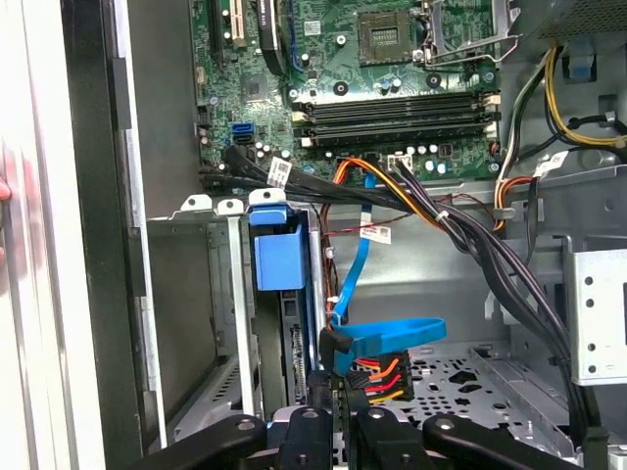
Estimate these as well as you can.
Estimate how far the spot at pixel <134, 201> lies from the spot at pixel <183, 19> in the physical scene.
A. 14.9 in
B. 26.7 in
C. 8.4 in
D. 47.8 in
C

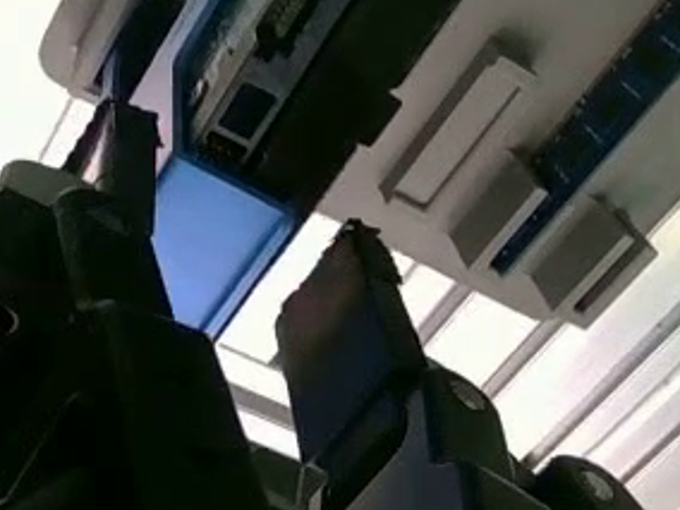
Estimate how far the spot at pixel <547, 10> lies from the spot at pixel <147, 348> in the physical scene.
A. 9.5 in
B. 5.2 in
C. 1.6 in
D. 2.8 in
A

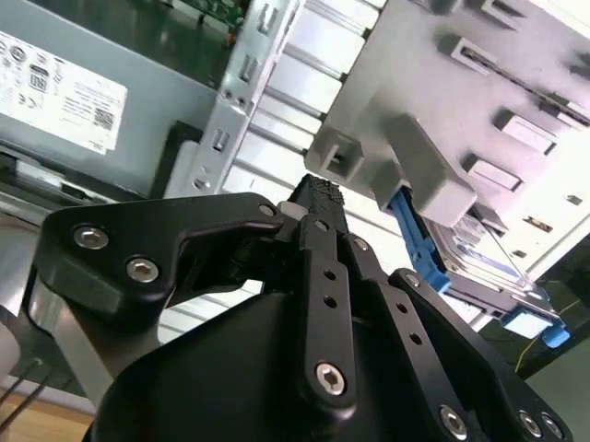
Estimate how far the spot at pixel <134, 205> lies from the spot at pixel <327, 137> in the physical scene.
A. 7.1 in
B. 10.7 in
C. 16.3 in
B

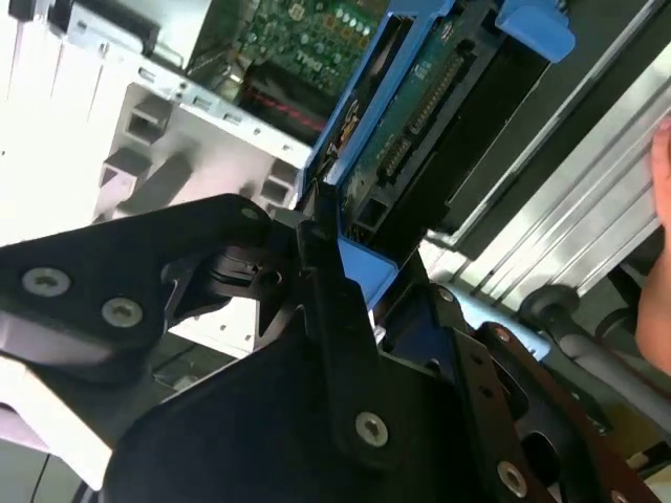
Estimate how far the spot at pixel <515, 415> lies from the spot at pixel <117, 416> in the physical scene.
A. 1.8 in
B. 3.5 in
B

